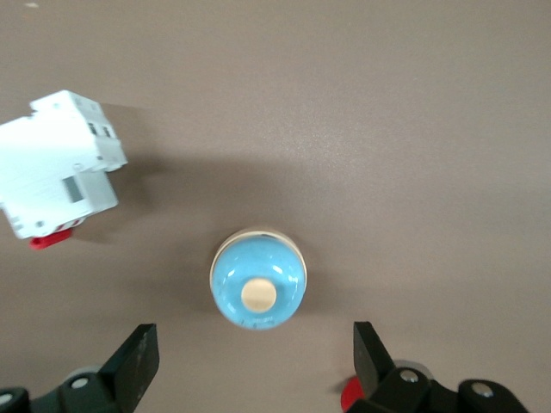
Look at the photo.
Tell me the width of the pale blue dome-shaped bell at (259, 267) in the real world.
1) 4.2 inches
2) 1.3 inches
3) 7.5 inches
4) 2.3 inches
4)
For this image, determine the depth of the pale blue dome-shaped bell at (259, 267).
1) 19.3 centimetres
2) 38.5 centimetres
1)
